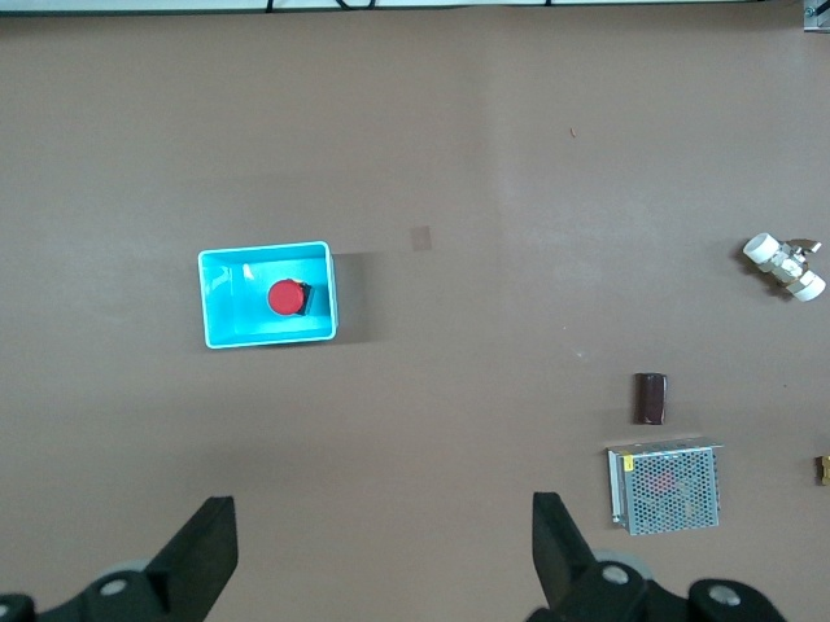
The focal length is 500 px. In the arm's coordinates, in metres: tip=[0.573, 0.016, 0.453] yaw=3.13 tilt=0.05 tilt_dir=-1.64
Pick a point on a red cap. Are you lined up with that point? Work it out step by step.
Red cap: at (287, 294)
Going straight down, the gripper lands at: (410, 353)
Error right in the picture ≈ -0.131 m
Error up in the picture ≈ 0.075 m
Picture right, in the arm's axes = (cos(yaw), sin(yaw)) = (cos(3.13), sin(3.13)) = (-1.000, 0.012)
Picture up, in the arm's axes = (-sin(yaw), cos(yaw)) = (-0.012, -1.000)
Move = error right * picture right + error up * picture up = -0.131 * (-1.000, 0.012) + 0.075 * (-0.012, -1.000) = (0.130, -0.077) m
New position = tip + move = (0.573, 0.016) + (0.130, -0.077) = (0.703, -0.061) m
Length of the move = sqrt(0.130^2 + (-0.077)^2) = 0.151 m
Lined up (within 0.02 m)? 0.151 >= 0.02, so no
